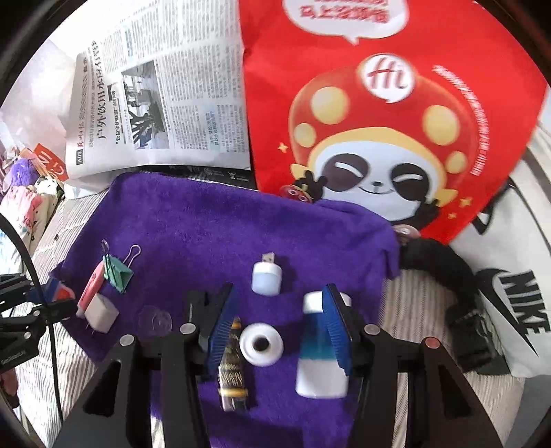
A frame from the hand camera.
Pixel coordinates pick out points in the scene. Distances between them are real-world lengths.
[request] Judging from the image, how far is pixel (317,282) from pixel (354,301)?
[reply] 3.7 cm
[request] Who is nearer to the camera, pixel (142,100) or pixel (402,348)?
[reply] Pixel (402,348)
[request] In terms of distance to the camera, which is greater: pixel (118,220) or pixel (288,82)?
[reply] Pixel (118,220)
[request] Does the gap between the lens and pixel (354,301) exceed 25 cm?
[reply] No
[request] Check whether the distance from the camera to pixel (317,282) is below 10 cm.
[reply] No
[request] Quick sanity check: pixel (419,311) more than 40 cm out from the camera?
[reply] No
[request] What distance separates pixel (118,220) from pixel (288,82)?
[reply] 25.1 cm
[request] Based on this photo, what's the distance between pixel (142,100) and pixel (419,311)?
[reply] 35.8 cm
